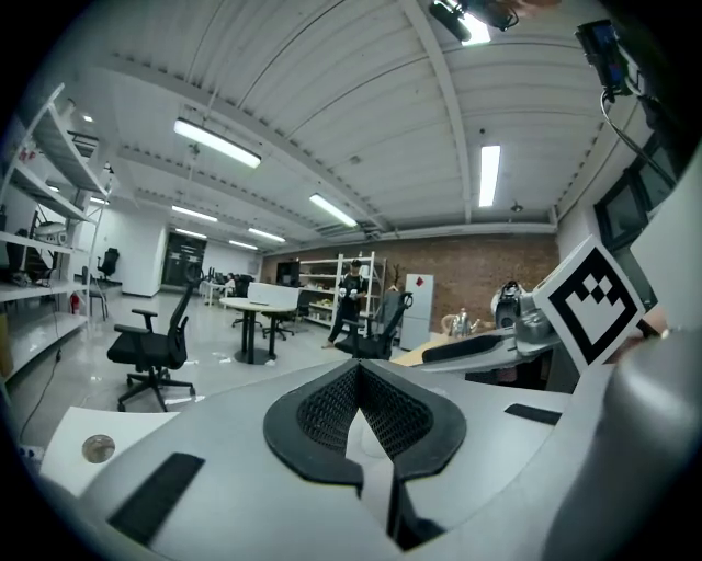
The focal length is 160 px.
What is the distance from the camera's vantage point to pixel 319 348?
8.623 ft

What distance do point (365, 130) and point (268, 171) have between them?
174.3cm

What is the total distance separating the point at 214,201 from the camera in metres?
3.10

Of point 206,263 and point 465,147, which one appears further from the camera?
point 206,263

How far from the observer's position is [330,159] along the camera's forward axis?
2.03 m

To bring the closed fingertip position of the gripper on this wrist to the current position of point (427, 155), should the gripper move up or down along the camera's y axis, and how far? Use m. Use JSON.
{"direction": "up", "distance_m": 1.639}

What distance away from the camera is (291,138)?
65.00 inches

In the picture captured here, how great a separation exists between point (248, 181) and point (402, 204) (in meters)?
2.98

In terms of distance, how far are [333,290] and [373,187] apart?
101.66 inches

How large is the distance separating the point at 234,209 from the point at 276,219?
1196mm

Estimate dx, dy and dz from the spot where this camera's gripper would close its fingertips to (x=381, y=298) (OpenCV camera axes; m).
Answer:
(0.622, 0.415, 3.823)

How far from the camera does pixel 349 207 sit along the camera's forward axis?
11.004 ft

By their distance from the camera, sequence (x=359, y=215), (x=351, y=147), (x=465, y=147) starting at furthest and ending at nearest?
(x=359, y=215) → (x=351, y=147) → (x=465, y=147)

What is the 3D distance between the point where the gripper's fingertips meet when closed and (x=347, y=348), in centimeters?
164.8

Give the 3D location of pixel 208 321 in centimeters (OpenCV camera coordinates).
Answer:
(-302.0, 88.2, 272.7)

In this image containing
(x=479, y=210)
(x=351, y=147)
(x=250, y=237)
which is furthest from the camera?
(x=250, y=237)

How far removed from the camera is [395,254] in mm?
3957

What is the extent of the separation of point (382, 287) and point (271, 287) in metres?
2.66

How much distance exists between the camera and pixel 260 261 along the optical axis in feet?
19.16

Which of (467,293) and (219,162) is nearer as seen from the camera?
(219,162)

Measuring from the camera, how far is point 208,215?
3.24 metres

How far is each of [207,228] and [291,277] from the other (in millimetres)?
4026

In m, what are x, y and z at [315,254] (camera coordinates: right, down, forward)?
(-1.379, -0.854, 5.658)

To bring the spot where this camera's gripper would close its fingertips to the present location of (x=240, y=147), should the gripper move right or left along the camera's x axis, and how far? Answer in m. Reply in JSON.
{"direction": "left", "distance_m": 1.332}

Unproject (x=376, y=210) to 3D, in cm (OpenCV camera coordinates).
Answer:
(47.3, -148.1, 342.1)

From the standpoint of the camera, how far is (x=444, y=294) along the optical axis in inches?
126.86

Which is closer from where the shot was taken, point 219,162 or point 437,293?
point 219,162
